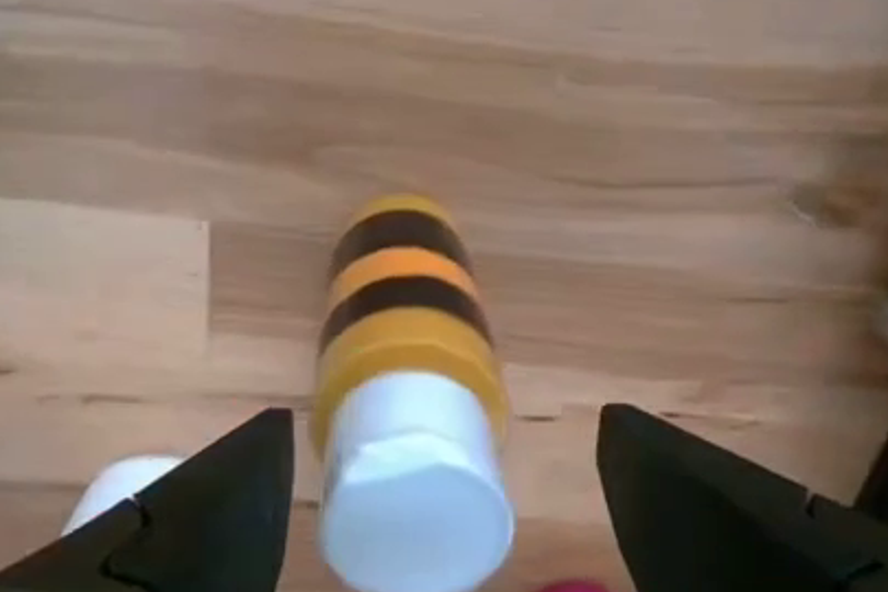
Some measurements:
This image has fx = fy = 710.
**Sideways distance, fingertips to the small orange-and-black striped bottle near [404, 384], in millimetres? Roughly is fine. Answer in JSON. Count left as positive.**
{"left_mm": 9}

**vertical offset of the small orange-and-black striped bottle near [404, 384] from the tool axis in the gripper's own frame, in millimetres? Roughly is fine. Answer in JSON. Use signs: + is down.**
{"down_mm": -9}

